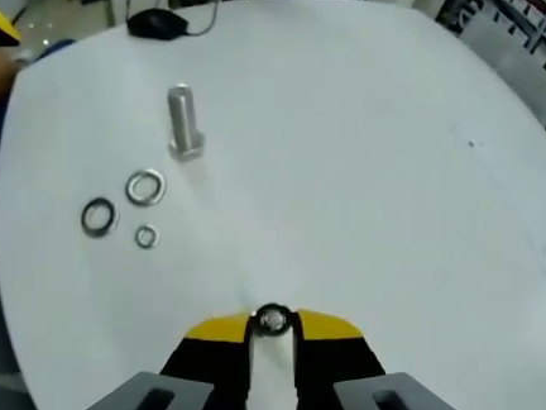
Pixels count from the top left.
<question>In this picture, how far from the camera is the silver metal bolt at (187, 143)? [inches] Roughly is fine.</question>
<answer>9 inches</answer>
